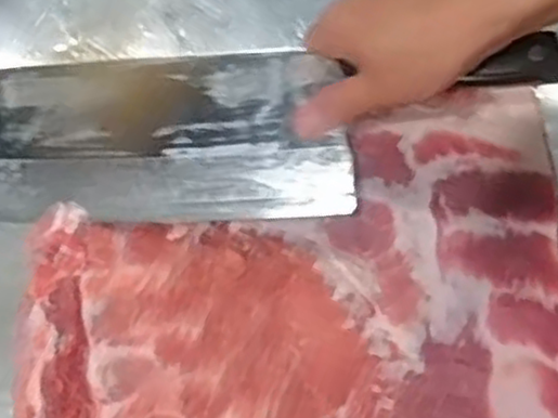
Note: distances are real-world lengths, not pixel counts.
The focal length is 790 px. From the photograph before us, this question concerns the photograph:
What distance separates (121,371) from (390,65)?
0.227 metres

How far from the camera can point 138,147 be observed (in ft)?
1.547

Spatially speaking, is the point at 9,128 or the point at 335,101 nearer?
the point at 335,101

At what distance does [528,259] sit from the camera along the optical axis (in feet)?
1.563

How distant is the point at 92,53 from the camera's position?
1.991 ft

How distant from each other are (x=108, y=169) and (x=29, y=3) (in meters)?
0.233

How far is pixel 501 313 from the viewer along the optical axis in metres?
0.469

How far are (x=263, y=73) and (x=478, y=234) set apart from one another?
16.2cm

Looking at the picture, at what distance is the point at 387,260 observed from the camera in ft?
1.566

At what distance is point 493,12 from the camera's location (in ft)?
1.231

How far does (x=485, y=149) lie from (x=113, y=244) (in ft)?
0.773

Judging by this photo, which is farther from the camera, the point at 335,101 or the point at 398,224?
the point at 398,224

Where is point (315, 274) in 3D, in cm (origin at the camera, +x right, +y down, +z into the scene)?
(2.2, 4.0, 48.4)

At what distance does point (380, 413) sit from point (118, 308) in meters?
0.162

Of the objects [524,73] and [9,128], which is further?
[9,128]

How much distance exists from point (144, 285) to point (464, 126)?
21.9 cm

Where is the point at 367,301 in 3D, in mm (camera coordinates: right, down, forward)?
(53, 55, 473)

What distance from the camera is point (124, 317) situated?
463 millimetres

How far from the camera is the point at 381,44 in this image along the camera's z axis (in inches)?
15.92

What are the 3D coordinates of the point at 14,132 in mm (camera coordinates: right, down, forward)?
(-160, -46, 485)

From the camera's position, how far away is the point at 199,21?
629 mm
